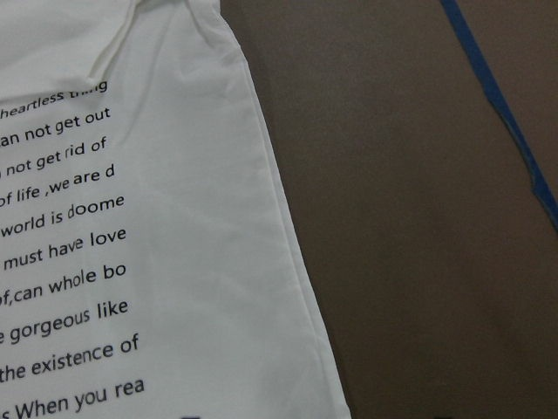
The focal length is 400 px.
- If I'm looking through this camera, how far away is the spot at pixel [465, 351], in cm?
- The spot at pixel [465, 351] lies at roughly 20.7 centimeters from the camera.
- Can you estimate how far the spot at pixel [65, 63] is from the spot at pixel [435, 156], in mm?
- Measured in 3D, the distance from the spot at pixel [435, 156] to the spot at pixel [65, 63] is 270 millimeters.
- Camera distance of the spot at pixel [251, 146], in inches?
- The depth of the spot at pixel [251, 146] is 10.2 inches.
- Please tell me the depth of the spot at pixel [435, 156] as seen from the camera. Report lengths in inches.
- In this image, the depth of the spot at pixel [435, 156] is roughly 9.5 inches.
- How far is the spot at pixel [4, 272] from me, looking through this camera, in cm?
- The distance from the camera to the spot at pixel [4, 272] is 25.1 centimeters.
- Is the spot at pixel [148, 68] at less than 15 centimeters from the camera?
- No
